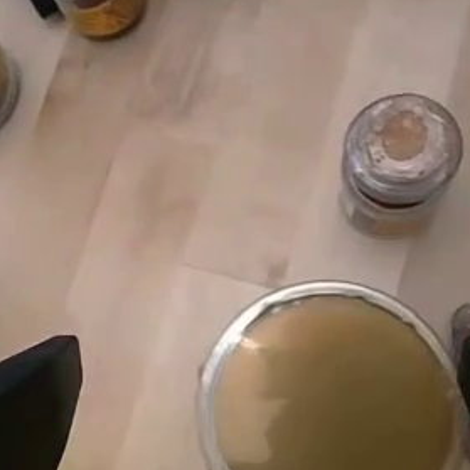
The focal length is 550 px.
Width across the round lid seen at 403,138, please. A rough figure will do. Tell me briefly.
4 cm, roughly.
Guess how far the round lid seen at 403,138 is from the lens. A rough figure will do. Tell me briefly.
Maybe 18 cm.
